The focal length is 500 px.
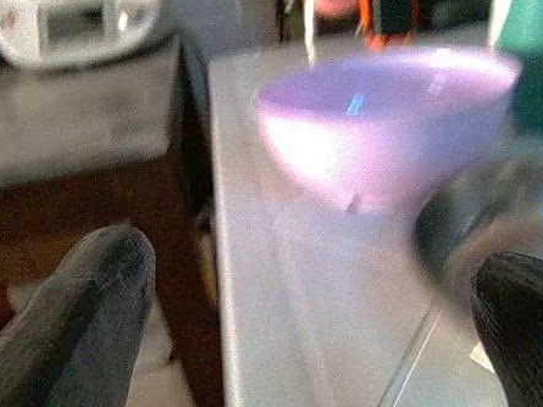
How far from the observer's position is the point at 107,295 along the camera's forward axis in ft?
0.248

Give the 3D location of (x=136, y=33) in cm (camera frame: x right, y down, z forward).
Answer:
(-20.6, -25.8, 76.8)

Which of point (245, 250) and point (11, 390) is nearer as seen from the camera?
point (11, 390)

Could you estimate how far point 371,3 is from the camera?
65.3cm

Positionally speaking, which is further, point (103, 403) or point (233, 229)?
point (233, 229)

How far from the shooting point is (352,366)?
18.1 centimetres

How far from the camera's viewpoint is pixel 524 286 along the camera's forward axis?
8.2cm

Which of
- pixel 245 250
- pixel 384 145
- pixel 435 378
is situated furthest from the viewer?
pixel 245 250

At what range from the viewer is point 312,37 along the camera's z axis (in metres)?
0.754

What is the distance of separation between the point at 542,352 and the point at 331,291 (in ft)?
0.488

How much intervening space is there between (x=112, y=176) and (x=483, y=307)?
1.391 ft

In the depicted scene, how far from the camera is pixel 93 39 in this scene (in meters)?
0.769

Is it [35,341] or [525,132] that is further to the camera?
[525,132]

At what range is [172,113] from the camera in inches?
21.47

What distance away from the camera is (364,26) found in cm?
68.8

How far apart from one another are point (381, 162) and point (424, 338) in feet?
0.263

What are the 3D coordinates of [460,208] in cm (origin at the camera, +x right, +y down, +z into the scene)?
(8.4, 0.3, 21.7)

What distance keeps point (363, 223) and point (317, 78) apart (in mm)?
112

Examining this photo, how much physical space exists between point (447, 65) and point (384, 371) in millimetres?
211

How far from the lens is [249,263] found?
25.5cm

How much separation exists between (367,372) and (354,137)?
0.100 metres

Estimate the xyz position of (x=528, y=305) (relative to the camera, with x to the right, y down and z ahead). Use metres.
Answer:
(0.043, 0.017, 0.080)

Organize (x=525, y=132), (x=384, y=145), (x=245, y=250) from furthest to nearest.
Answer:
(x=525, y=132) > (x=245, y=250) > (x=384, y=145)
